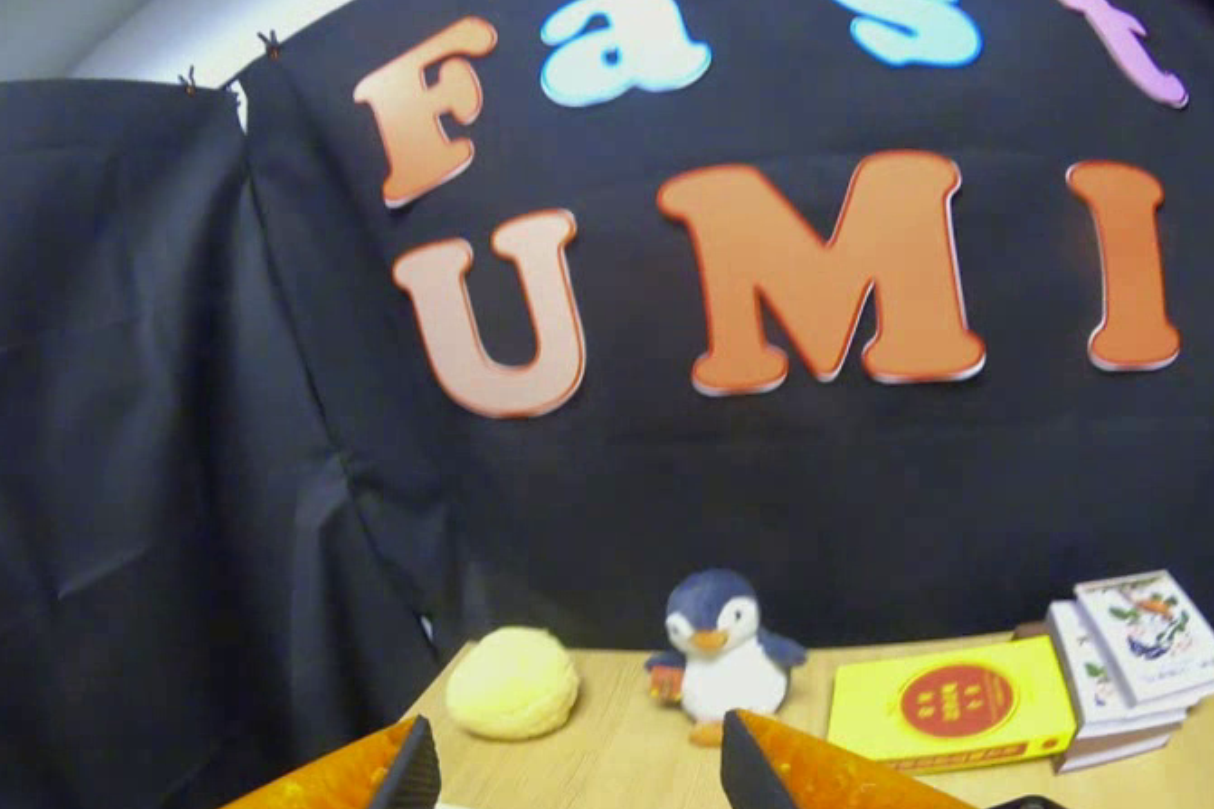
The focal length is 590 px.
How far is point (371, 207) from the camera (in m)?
0.858
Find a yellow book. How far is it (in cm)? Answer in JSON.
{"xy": [939, 710], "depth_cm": 49.0}
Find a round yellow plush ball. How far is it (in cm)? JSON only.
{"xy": [512, 688], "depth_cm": 63.7}
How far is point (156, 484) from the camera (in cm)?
74.2
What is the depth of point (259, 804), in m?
0.093
